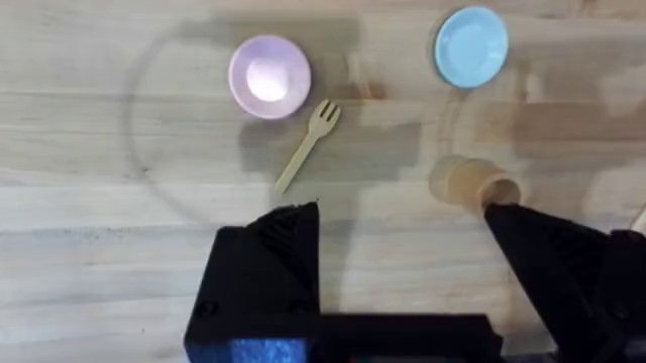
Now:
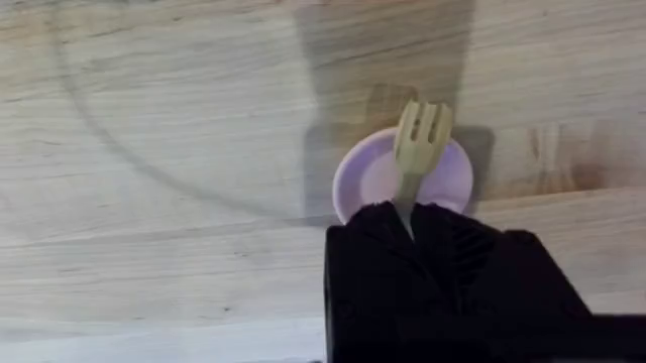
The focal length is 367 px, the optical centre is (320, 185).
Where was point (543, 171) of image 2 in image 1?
[353, 83]
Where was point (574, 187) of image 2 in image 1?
[371, 96]
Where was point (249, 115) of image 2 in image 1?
[182, 18]
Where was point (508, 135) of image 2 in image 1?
[330, 56]
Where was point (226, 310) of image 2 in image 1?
[145, 170]
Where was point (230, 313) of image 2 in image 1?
[148, 173]
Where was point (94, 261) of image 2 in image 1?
[52, 114]
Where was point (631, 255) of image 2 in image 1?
[411, 151]
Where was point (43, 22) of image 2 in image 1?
out of view
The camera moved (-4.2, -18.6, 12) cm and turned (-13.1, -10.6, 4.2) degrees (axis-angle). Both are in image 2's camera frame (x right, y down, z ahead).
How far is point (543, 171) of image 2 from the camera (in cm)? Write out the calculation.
In image 1: (353, 83)
Lens distortion: small
With the camera's turn undone = (353, 83) rotated by (13.1, 10.6, -4.2) degrees = (419, -26)
Parallax in y = -26 - 171 = -197 px
Pixels from centre = -26 - 185 = -211 px
Depth = (focal length · move down - pixels from centre · move ahead) / parallax = (367 · (-18.6) - (-211) · 12) / (-197) = (-6826.2 - (-2532)) / (-197) = -4294.2 / (-197) = 21.8 cm
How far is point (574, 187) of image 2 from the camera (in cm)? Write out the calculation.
In image 1: (371, 96)
Lens distortion: small
With the camera's turn undone = (371, 96) rotated by (13.1, 10.6, -4.2) degrees = (440, -13)
Parallax in y = -13 - 187 = -200 px
Pixels from centre = -13 - 185 = -198 px
Depth = (focal length · move down - pixels from centre · move ahead) / parallax = (367 · (-18.6) - (-198) · 12) / (-200) = (-6826.2 - (-2376)) / (-200) = -4450.2 / (-200) = 22.3 cm
